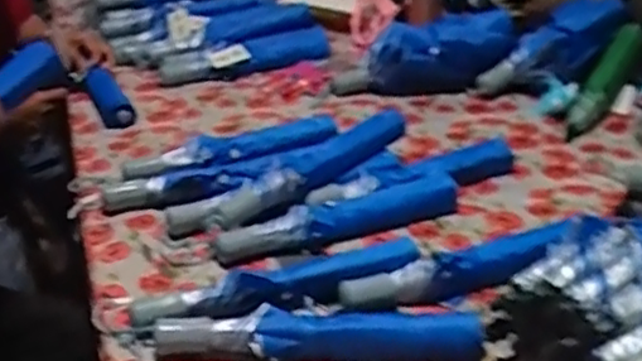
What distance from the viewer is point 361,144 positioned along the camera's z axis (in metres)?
1.057

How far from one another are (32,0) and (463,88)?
1.079m

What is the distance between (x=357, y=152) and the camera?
105.7 centimetres

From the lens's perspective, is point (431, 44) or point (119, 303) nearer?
point (119, 303)

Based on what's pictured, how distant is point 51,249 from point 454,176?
62.92 inches

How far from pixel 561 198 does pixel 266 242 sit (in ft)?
1.388

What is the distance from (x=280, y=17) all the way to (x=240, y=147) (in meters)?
0.499

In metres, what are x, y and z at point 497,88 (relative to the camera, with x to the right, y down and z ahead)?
(0.307, -0.160, 1.343)

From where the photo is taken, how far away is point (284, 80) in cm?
136.5

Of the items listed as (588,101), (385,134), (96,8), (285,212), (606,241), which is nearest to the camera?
(606,241)

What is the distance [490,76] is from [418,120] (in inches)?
6.94

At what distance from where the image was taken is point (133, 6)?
1484 mm

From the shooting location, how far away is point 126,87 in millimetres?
1374

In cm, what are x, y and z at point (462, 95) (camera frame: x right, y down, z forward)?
(24.4, -14.8, 133.0)

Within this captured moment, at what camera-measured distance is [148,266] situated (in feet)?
2.997

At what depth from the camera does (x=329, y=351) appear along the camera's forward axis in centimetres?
77.8

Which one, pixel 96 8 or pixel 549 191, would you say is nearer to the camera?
pixel 549 191

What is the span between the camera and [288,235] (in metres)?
0.932

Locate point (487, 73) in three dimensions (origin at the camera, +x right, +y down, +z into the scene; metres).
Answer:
(0.287, -0.185, 1.330)

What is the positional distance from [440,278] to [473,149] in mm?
294

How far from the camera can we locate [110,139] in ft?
3.905

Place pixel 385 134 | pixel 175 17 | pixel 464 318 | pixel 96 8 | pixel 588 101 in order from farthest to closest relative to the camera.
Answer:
pixel 96 8, pixel 175 17, pixel 588 101, pixel 385 134, pixel 464 318

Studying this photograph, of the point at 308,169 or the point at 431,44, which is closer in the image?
the point at 308,169
